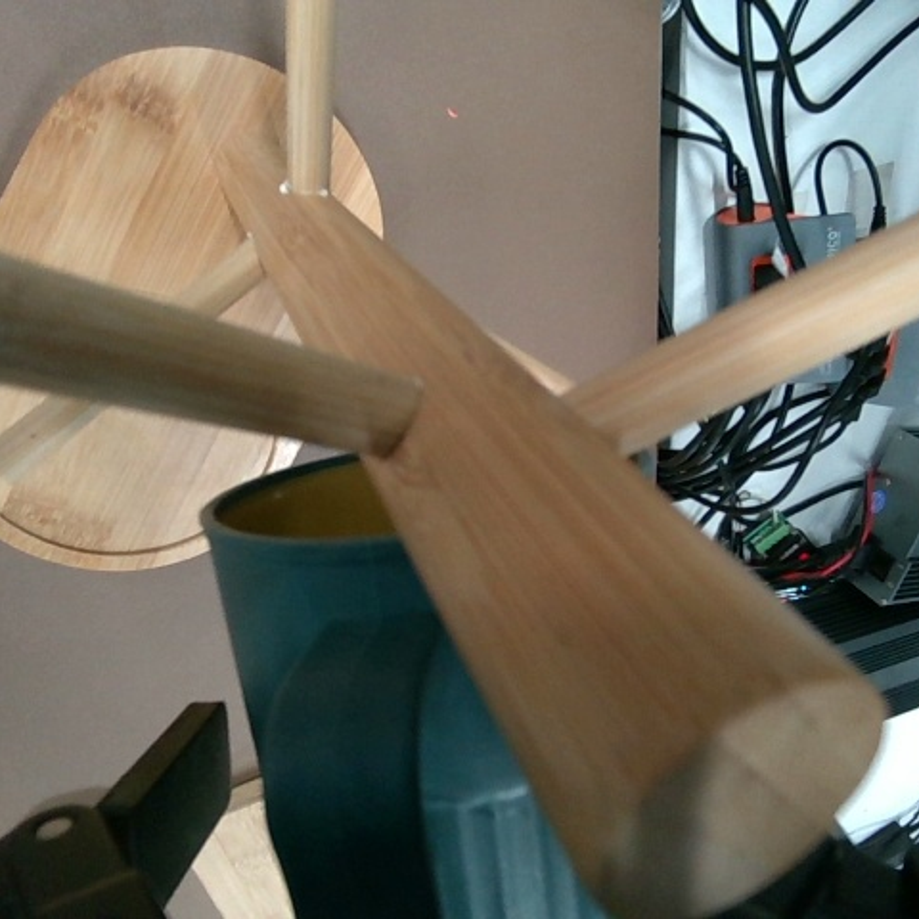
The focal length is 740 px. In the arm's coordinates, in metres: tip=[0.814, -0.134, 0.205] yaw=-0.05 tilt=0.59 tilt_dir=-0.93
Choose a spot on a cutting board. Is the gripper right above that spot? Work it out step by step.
Cutting board: at (112, 200)
Where the gripper would land: (284, 391)
Error right in the image ~ -0.048 m
Error up in the image ~ 0.089 m
Image right, in the arm's axes = (cos(yaw), sin(yaw)) = (cos(-0.05), sin(-0.05)) = (0.999, -0.050)
Image up, in the arm's axes = (-sin(yaw), cos(yaw)) = (0.050, 0.999)
Move = error right * image right + error up * image up = -0.048 * (0.999, -0.050) + 0.089 * (0.050, 0.999) = (-0.044, 0.091) m
Target = tip + move = (0.814, -0.134) + (-0.044, 0.091) = (0.770, -0.043) m
Length of the move = sqrt((-0.044)**2 + 0.091**2) = 0.101 m
Lined up (within 0.02 m)? 0.101 >= 0.02, so no
